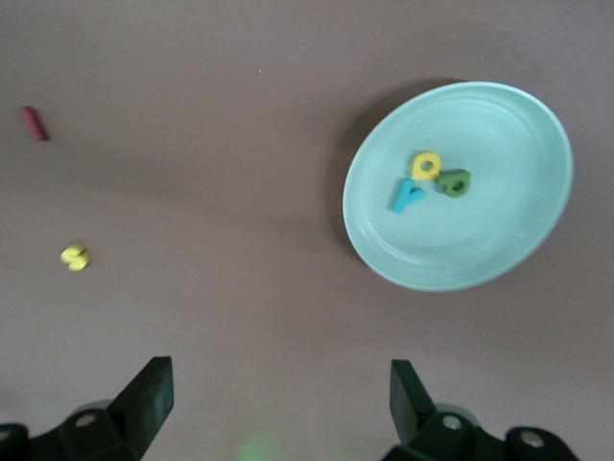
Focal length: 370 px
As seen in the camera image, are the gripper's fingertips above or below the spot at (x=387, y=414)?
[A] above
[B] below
[A]
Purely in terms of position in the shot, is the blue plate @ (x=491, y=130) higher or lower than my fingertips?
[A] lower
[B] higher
[B]
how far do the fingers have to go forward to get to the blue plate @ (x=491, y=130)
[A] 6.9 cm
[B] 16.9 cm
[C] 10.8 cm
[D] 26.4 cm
[B]
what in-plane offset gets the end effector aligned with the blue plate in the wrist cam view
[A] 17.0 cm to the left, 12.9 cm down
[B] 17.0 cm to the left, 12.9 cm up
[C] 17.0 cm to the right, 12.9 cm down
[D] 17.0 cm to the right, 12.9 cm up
[D]
